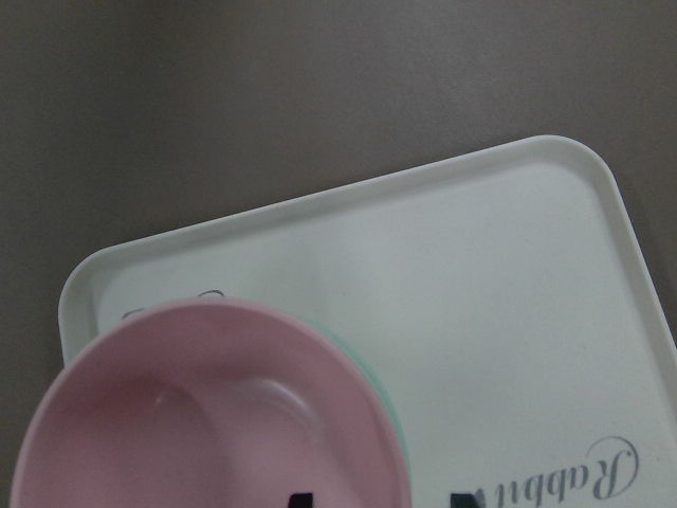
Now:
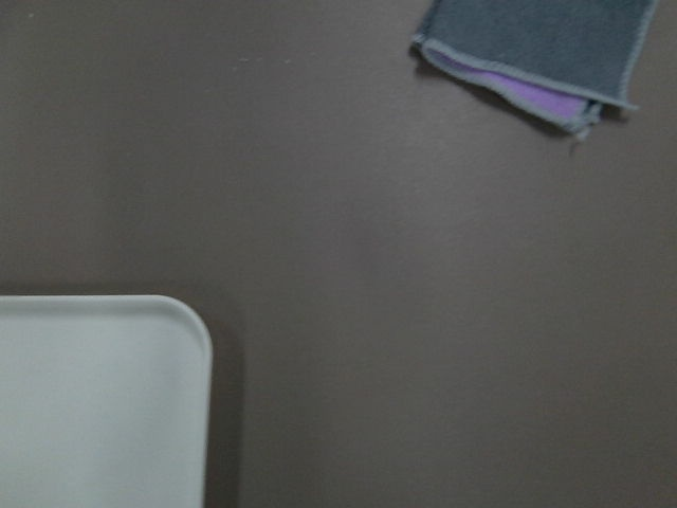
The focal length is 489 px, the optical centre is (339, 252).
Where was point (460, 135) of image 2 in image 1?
out of view
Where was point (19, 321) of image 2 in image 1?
[385, 208]
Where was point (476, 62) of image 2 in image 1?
out of view
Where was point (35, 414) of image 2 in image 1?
[435, 292]
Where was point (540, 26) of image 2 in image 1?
out of view
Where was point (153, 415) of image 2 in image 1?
[560, 261]
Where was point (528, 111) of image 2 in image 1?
out of view
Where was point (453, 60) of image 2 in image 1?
out of view
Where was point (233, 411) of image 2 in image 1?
[639, 238]
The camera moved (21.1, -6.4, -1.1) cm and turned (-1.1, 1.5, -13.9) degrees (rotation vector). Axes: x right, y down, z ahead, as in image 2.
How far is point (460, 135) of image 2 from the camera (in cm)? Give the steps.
Match in image 1: out of view, so can't triangulate
Depth by eye ~ 30.1 cm
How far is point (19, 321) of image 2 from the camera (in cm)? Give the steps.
Match in image 1: (385, 208)
Lens distortion: small
Corrected for the turn = (385, 208) rotated by (1.1, -1.5, 13.9) degrees = (383, 210)
Parallax in x = 383 - 19 = 364 px
Pixels from centre = 383 - 339 = 44 px
Depth = (focal length * move right - pixels from centre * move ahead) / parallax = (489 * 21.1 - 44 * (-1.1)) / 364 = (10317.9 - (-48.4)) / 364 = 10366.3 / 364 = 28.5 cm
